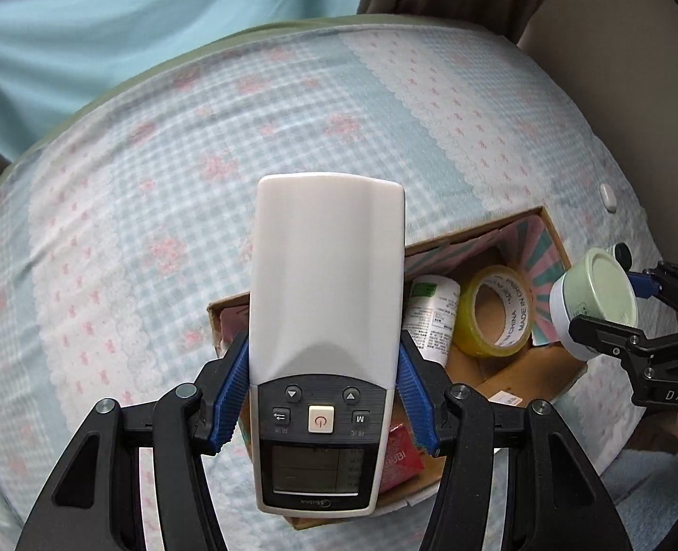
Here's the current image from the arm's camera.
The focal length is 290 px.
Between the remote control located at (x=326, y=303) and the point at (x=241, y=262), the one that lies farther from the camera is the point at (x=241, y=262).
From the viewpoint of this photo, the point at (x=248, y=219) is 0.298 meters away.
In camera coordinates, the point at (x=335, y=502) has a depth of 0.106 meters.
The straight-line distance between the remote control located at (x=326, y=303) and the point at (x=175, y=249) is 0.246 meters.
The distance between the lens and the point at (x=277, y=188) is 0.105 meters.
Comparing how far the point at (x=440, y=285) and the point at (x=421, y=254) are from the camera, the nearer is the point at (x=421, y=254).
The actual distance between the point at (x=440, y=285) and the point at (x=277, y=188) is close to 0.195 meters.
